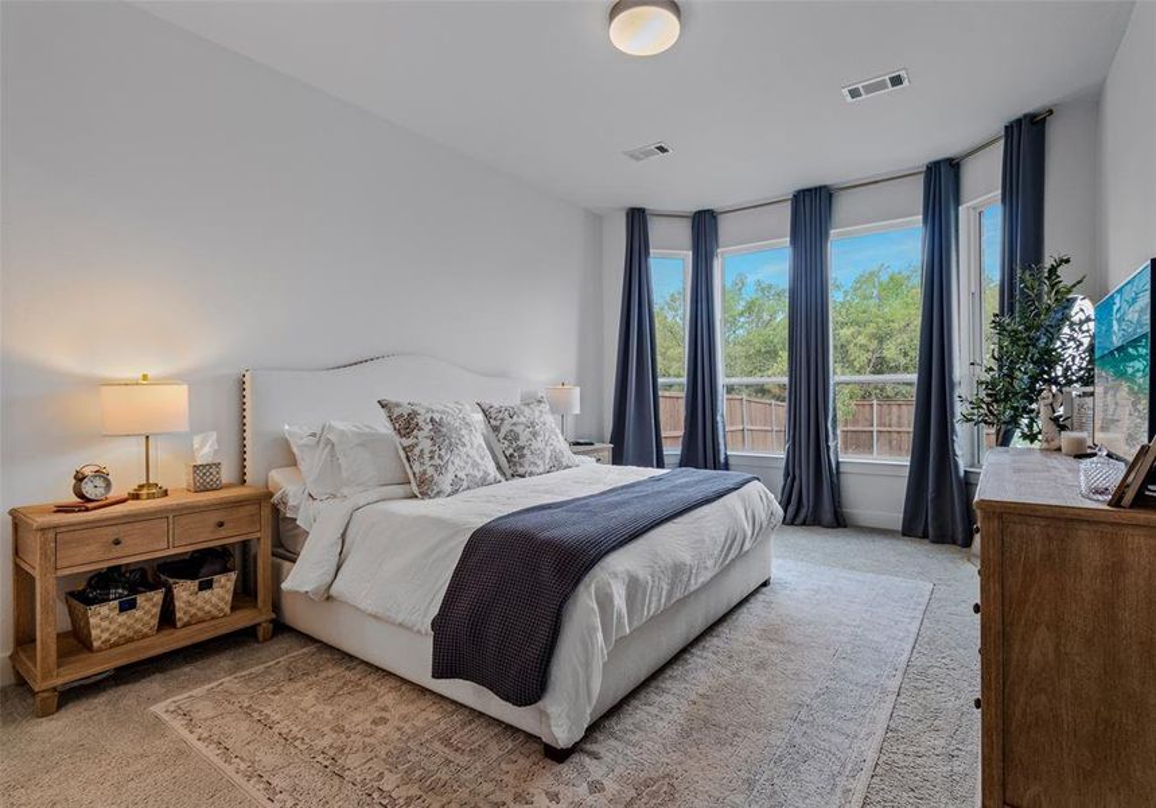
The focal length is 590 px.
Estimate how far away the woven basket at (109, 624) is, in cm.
226.2
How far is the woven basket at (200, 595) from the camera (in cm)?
249.6
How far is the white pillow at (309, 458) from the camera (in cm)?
274.6
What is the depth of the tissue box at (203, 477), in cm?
261.3
